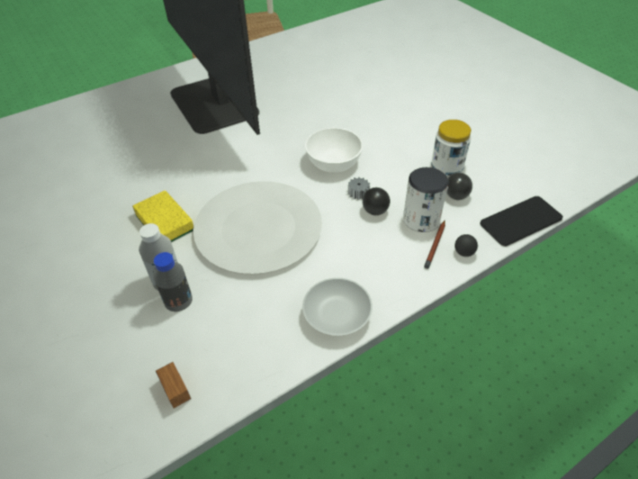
Q1. Could you estimate how far the bowl @ (334, 149) is from the camera? I need it in mm. Number only.
A1. 1188

Q2. Tell me if the pencil @ (435, 245) is nearer to the camera than 2000 millimeters.
A2. yep

Q3. Tell me if the block @ (173, 384) is nearer to the camera than 500 millimeters.
A3. nope

Q4. How much farther away does the spot at pixel (426, 125) sit than the spot at pixel (304, 299)? I need it in mm. Number only.
A4. 371

